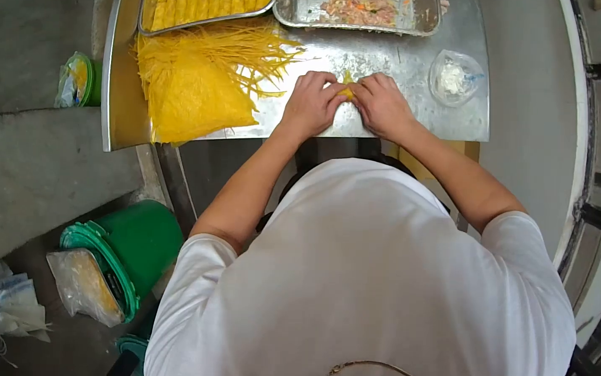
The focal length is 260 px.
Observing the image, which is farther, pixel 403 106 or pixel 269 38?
pixel 269 38

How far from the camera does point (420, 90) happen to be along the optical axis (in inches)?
19.38

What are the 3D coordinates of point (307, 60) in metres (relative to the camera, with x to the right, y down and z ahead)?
(0.014, -0.265, 0.496)

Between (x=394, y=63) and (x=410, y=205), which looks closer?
(x=410, y=205)

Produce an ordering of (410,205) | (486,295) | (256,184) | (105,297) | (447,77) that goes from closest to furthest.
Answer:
(486,295)
(410,205)
(256,184)
(447,77)
(105,297)

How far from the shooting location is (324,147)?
4.530 ft

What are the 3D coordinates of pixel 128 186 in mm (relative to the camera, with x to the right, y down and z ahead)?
(-861, 8, 1088)

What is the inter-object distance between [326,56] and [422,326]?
0.504 m

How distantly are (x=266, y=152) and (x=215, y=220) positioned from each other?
14.7cm

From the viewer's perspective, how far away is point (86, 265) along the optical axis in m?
0.605

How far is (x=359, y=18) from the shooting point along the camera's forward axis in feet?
1.420

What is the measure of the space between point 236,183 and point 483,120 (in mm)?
572

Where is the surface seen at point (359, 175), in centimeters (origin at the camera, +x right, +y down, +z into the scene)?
(8.4, -1.8, 36.0)

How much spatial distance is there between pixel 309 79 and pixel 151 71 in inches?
14.47

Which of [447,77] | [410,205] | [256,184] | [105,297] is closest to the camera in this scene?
[410,205]

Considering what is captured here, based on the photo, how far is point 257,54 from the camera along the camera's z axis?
48.9 cm

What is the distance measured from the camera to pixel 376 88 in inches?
17.34

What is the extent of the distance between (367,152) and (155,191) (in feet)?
3.644

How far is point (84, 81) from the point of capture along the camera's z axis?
2.632ft

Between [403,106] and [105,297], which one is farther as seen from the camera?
[105,297]

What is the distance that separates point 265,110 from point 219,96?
0.107m

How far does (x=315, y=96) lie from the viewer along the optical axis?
0.453 m

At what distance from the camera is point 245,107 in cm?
52.8
